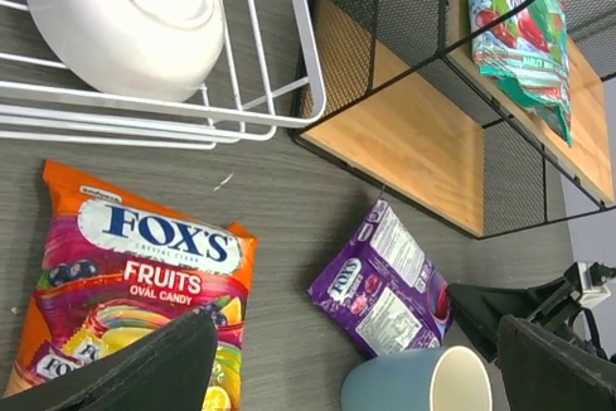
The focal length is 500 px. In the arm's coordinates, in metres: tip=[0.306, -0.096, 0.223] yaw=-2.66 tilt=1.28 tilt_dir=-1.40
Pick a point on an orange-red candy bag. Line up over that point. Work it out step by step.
Orange-red candy bag: pixel (130, 262)
Going straight down, the gripper lands at: (105, 358)
Gap right in the image ~ -0.006 m, after correcting for the viewing angle (in raw pixels, the point is right of the landing spot)
Gap up in the image ~ 0.049 m
Image right, in the arm's axes = (cos(yaw), sin(yaw)) = (cos(-2.66), sin(-2.66)) = (-0.886, -0.463)
Image up, in the arm's axes = (-sin(yaw), cos(yaw)) = (0.463, -0.886)
Move = gap right * image right + gap up * image up = -0.006 * (-0.886, -0.463) + 0.049 * (0.463, -0.886) = (0.028, -0.041) m
Target = tip + move = (0.306, -0.096) + (0.028, -0.041) = (0.334, -0.137) m
Distance to move = sqrt(0.028**2 + (-0.041)**2) = 0.050 m
Lined up before the move (within 0.02 m)? 0.050 >= 0.02, so no
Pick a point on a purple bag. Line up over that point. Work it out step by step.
Purple bag: pixel (382, 291)
Going straight down, the gripper lands at: (105, 358)
Gap right in the image ~ 0.213 m
Gap up in the image ~ 0.067 m
Image right, in the arm's axes = (cos(yaw), sin(yaw)) = (cos(-2.66), sin(-2.66)) = (-0.886, -0.463)
Image up, in the arm's axes = (-sin(yaw), cos(yaw)) = (0.463, -0.886)
Move = gap right * image right + gap up * image up = 0.213 * (-0.886, -0.463) + 0.067 * (0.463, -0.886) = (-0.158, -0.158) m
Target = tip + move = (0.306, -0.096) + (-0.158, -0.158) = (0.148, -0.254) m
Distance to move = sqrt((-0.158)**2 + (-0.158)**2) = 0.223 m
Lined up before the move (within 0.02 m)? 0.223 >= 0.02, so no
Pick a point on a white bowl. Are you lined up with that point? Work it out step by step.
White bowl: pixel (132, 23)
Going straight down, the gripper lands at: (105, 358)
Gap right in the image ~ -0.035 m, after correcting for the viewing angle (in raw pixels, the point is right of the landing spot)
Gap up in the image ~ 0.167 m
Image right, in the arm's axes = (cos(yaw), sin(yaw)) = (cos(-2.66), sin(-2.66)) = (-0.886, -0.463)
Image up, in the arm's axes = (-sin(yaw), cos(yaw)) = (0.463, -0.886)
Move = gap right * image right + gap up * image up = -0.035 * (-0.886, -0.463) + 0.167 * (0.463, -0.886) = (0.108, -0.132) m
Target = tip + move = (0.306, -0.096) + (0.108, -0.132) = (0.414, -0.228) m
Distance to move = sqrt(0.108**2 + (-0.132)**2) = 0.171 m
Lined up (within 0.02 m)? 0.171 >= 0.02, so no
